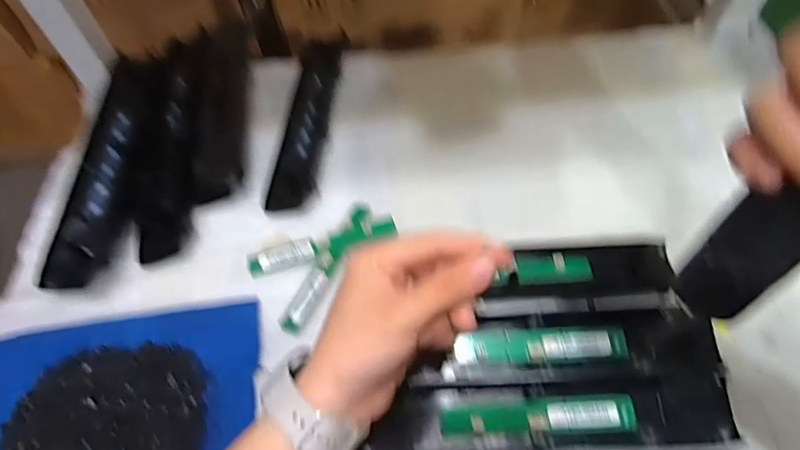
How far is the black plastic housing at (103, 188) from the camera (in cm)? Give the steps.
Edge pixels: (150, 59), (69, 290)
True size ≈ 24.9 cm
Apparent size = sqrt((150 - 69)^2 + (290 - 59)^2) = 245 px
Focal length ≈ 490 px
Distance = focal length * true size / apparent size = 490 * 24.9 / 245 = 49.8 cm
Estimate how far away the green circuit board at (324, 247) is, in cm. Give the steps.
Edge pixels: (248, 270), (396, 228)
True size ≈ 14.2 cm
Apparent size = sqrt((396 - 248)^2 + (270 - 228)^2) = 154 px
Distance = focal length * true size / apparent size = 490 * 14.2 / 154 = 45.2 cm
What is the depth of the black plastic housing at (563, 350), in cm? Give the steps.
Edge pixels: (410, 374), (717, 346)
True size ≈ 23.8 cm
Apparent size = sqrt((717 - 410)^2 + (374 - 346)^2) = 308 px
Distance = focal length * true size / apparent size = 490 * 23.8 / 308 = 37.9 cm
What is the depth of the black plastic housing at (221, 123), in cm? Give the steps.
Edge pixels: (228, 21), (216, 202)
True size ≈ 20.5 cm
Apparent size = sqrt((228 - 216)^2 + (202 - 21)^2) = 181 px
Distance = focal length * true size / apparent size = 490 * 20.5 / 181 = 55.5 cm
